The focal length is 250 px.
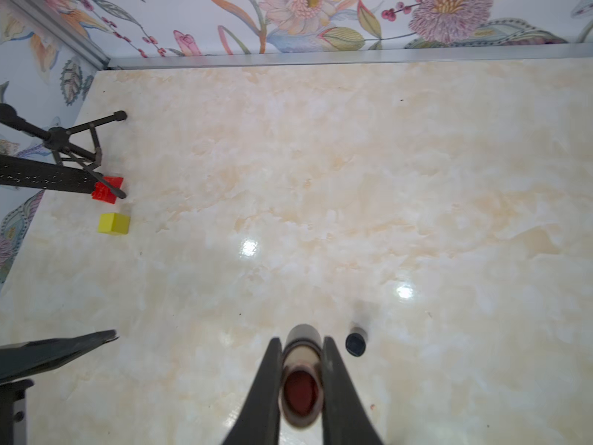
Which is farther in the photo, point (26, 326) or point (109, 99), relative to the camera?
point (109, 99)

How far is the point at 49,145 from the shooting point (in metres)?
0.40

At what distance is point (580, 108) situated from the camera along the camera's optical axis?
0.27 metres

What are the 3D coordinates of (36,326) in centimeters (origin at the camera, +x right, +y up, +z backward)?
(-44.4, -16.5, -44.0)

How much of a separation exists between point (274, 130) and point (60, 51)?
52.5 cm

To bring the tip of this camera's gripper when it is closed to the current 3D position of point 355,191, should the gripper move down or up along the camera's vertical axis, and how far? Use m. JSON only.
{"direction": "up", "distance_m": 0.086}

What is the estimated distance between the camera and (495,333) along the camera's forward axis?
0.814ft

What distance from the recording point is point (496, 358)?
0.800 feet

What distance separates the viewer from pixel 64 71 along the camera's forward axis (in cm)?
53.5

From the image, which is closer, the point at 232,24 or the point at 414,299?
the point at 414,299

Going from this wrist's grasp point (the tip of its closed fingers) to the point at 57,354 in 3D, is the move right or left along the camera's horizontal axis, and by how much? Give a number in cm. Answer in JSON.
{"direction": "left", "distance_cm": 14.1}

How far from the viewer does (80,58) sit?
0.55 m

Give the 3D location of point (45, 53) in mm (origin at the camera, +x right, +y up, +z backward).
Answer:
(-510, 320, -501)

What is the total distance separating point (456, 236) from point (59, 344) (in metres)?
0.35

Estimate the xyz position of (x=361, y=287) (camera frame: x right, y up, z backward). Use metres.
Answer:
(0.077, -0.071, -0.296)

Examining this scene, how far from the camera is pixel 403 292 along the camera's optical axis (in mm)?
281

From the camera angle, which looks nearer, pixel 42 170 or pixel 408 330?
pixel 408 330

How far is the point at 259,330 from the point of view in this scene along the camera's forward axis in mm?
322

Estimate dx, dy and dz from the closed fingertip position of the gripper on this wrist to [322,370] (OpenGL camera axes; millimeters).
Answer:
(6, 3, 16)

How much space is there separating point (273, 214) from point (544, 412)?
0.33 m

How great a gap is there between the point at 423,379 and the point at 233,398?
0.724ft

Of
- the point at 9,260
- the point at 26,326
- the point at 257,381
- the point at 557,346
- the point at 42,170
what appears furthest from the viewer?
the point at 9,260

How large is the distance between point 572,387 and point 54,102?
0.91 meters

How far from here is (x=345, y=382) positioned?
0.07m

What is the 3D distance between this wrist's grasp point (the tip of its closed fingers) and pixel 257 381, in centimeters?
2.7

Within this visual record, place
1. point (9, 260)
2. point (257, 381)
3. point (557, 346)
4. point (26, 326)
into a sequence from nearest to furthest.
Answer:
point (257, 381), point (557, 346), point (26, 326), point (9, 260)

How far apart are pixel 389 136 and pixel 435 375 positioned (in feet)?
0.86
